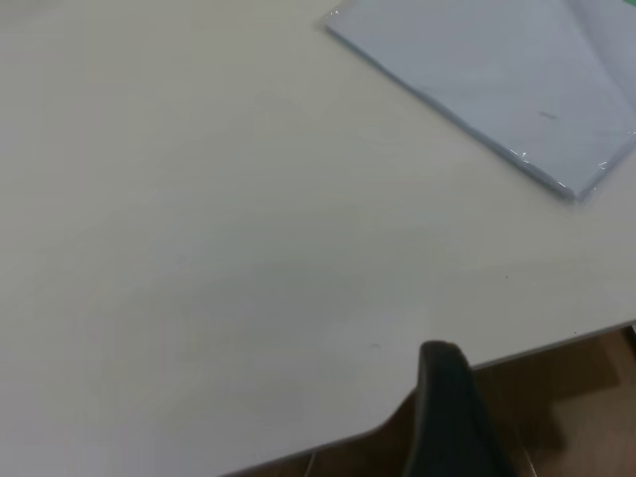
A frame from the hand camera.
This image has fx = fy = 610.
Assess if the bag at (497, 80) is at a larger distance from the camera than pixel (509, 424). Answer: no
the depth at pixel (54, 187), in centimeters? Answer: It's roughly 54.5 centimeters from the lens.
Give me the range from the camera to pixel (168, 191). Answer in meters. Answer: About 0.542 meters from the camera.
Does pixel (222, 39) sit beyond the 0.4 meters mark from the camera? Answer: yes
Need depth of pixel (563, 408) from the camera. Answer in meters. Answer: It's roughly 1.349 meters from the lens.
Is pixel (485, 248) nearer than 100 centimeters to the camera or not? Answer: yes
